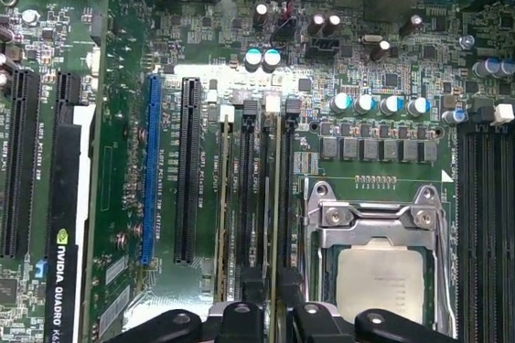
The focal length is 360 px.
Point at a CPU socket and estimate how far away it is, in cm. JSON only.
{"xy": [380, 268], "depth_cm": 17.5}
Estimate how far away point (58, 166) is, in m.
0.11
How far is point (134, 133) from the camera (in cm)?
14.7
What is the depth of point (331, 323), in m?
0.10
